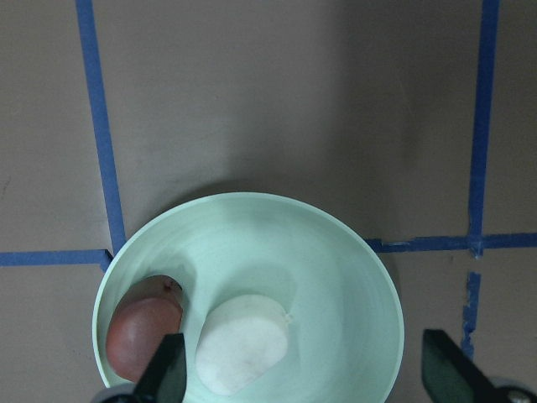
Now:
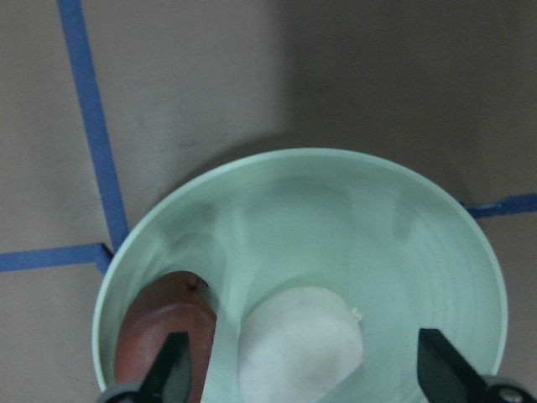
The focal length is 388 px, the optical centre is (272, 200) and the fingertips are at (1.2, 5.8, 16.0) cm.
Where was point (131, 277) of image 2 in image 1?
[124, 277]
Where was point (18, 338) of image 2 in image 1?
[38, 317]
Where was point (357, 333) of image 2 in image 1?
[284, 332]
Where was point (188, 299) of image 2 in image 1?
[163, 295]
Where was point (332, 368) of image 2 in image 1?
[263, 356]
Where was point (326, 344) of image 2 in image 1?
[259, 337]
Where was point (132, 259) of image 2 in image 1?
[125, 264]
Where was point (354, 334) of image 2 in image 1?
[281, 332]
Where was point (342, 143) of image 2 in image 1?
[288, 190]
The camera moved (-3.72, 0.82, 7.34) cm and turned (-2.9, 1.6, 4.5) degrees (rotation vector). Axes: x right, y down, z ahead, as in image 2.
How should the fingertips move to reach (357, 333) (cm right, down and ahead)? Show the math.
In image 1: (284, 332)
Lens distortion: small
With the camera's turn undone = (284, 332) rotated by (2.9, -1.6, -4.5) degrees = (282, 309)
Shift in x = 282 - 357 = -75 px
Pixels from centre = 282 - 272 = 10 px
Depth = (focal length * move right - pixels from centre * move ahead) / shift = (388 * (-3.72) - 10 * 7.34) / (-75) = (-1443.36 - 73.4) / (-75) = -1516.76 / (-75) = 20.2 cm
Right of the camera = (x - centre x) * depth / focal length = (357 - 272) * 20.2 / 388 = 4.4 cm
Down from the camera = (y - centre y) * depth / focal length = (333 - 200) * 20.2 / 388 = 6.9 cm
From the fingertips = (right, down, depth) - fingertips = (4.4, 6.9, 20.2) - (1.2, 5.8, 16.0) = (3.2, 1.1, 4.2) cm
Between the fingers? no
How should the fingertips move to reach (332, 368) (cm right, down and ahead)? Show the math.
In image 1: (263, 356)
Lens distortion: small
With the camera's turn undone = (263, 356) rotated by (2.9, -1.6, -4.5) degrees = (264, 334)
Shift in x = 264 - 332 = -68 px
Pixels from centre = 264 - 272 = -8 px
Depth = (focal length * move right - pixels from centre * move ahead) / shift = (388 * (-3.72) - (-8) * 7.34) / (-68) = (-1443.36 - (-58.72)) / (-68) = -1384.64 / (-68) = 20.4 cm
Right of the camera = (x - centre x) * depth / focal length = (332 - 272) * 20.4 / 388 = 3.2 cm
Down from the camera = (y - centre y) * depth / focal length = (368 - 200) * 20.4 / 388 = 8.8 cm
From the fingertips = (right, down, depth) - fingertips = (3.2, 8.8, 20.4) - (1.2, 5.8, 16.0) = (2.0, 3.0, 4.4) cm
Between the fingers? no
